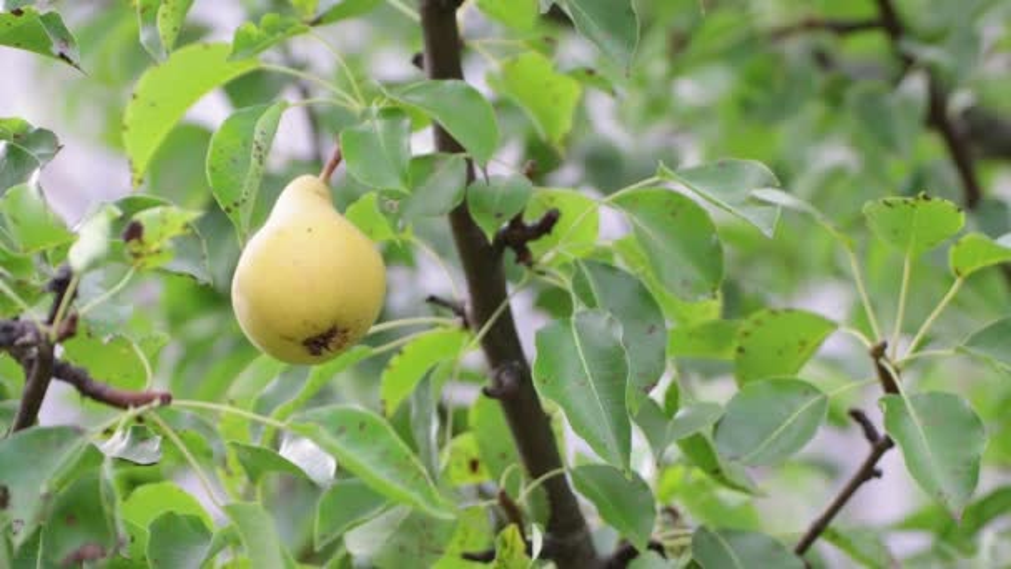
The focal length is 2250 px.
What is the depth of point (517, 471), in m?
1.07
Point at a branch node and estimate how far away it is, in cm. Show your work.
Pixel: (526, 235)
Endpoints: (498, 250), (561, 212)
Size in the image = √((561 − 498)² + (250 − 212)²) = 74 px
Physical size ≈ 3.3 cm
Depth = focal length × physical size ÷ size in the image = 2250 × 3.3 ÷ 74 = 100.3 cm
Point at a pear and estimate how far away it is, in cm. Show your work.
Pixel: (308, 278)
Endpoints: (301, 363), (315, 177)
Size in the image = √((315 − 301)² + (363 − 177)²) = 187 px
Physical size ≈ 7.5 cm
Depth = focal length × physical size ÷ size in the image = 2250 × 7.5 ÷ 187 = 90.2 cm
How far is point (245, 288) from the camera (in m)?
0.90
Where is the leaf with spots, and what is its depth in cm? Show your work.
Pixel: (589, 380)
Endpoints: (567, 320), (622, 470)
Size in the image = √((622 − 567)² + (470 − 320)²) = 160 px
Physical size ≈ 6.5 cm
Depth = focal length × physical size ÷ size in the image = 2250 × 6.5 ÷ 160 = 91.4 cm
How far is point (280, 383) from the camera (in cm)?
106.8
